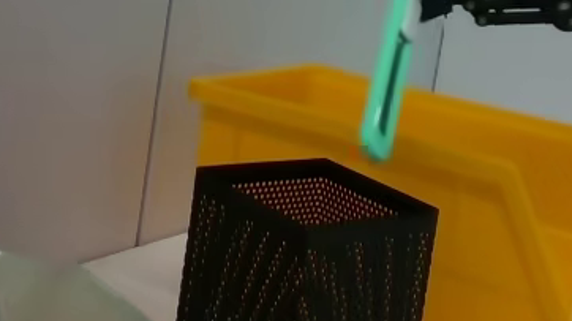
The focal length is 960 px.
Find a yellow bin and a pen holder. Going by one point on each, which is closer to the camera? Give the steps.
Yellow bin: at (533, 247), depth ≈ 43.3 cm
Pen holder: at (308, 263), depth ≈ 34.5 cm
Depths: 34.5 < 43.3
Closer: pen holder
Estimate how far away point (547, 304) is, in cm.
43.2
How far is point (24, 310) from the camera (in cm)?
39.7
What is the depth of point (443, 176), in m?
0.456
